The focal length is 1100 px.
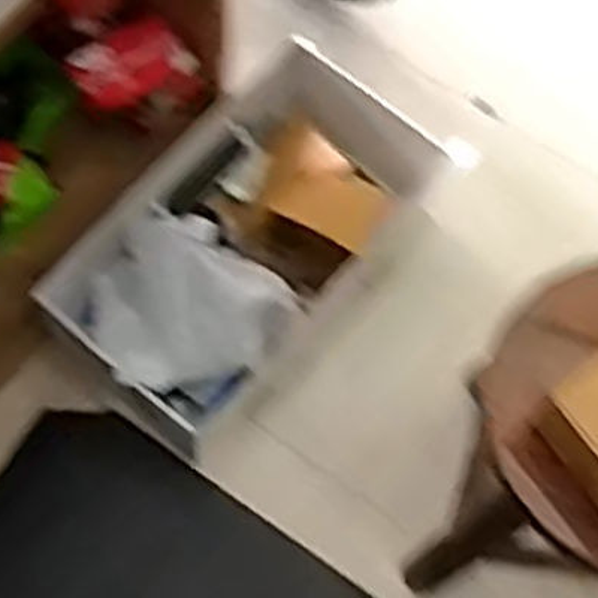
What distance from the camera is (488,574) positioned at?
1.477m

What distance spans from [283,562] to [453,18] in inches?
35.46

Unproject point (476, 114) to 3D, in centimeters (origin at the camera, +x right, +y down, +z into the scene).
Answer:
(28.4, -29.8, 177.1)

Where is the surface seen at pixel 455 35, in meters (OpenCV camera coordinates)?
(0.254, -0.432, 1.789)

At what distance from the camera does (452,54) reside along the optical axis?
70.46 inches

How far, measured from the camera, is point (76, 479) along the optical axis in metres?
1.547

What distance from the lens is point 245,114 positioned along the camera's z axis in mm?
1535

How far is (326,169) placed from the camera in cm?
144.0

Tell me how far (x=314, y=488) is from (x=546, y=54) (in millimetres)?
785

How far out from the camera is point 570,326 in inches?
44.27

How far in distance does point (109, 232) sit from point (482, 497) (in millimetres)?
586

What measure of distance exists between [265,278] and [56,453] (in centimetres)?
42.3

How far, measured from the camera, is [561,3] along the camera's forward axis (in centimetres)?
178.1

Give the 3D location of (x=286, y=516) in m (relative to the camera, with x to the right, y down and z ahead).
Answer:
(-0.019, 0.297, 1.531)

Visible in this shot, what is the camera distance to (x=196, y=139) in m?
1.474

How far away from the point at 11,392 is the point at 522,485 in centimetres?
71.2

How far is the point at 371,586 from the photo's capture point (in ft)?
4.963
